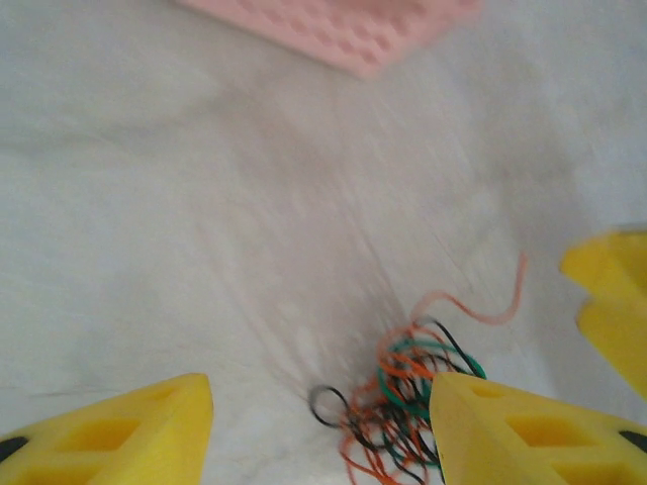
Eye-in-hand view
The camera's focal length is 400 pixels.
The pink basket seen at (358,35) sits on which side of the fingers, left or right?
Right.

What's the distance from my viewpoint to the pink basket? Give it in cm.
20.8 centimeters.

End effector frame, image vertical: up or down toward the pink basket?
Up.

